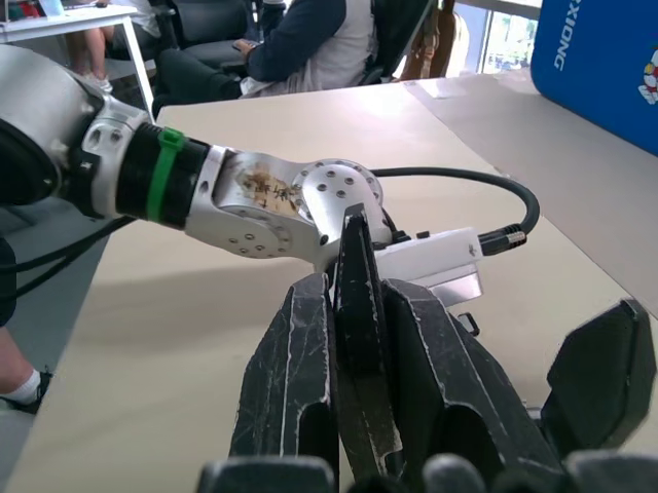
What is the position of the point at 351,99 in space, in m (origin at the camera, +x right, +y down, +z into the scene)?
(0.034, -0.225, 0.626)

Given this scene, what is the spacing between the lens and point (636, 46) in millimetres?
426

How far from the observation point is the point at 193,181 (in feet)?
0.73

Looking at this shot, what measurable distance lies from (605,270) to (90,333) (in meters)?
0.38

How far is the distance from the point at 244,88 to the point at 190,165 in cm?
121.9

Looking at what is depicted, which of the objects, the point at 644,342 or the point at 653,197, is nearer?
the point at 644,342

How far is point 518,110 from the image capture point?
559 millimetres

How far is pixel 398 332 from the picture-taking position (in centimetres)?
7.8

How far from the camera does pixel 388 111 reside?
1.901 feet

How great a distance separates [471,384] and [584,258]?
1.001 ft

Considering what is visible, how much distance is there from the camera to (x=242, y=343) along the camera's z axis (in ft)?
0.86

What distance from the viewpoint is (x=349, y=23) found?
1.25 m

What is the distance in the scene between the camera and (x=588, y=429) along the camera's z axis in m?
0.12

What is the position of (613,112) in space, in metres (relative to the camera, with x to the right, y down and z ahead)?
(0.338, -0.155, 0.467)

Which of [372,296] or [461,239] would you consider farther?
[461,239]

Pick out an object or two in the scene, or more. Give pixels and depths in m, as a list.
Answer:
- table (206,340): 0.265 m

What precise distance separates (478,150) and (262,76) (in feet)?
3.24

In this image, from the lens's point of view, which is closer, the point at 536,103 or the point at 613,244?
the point at 613,244
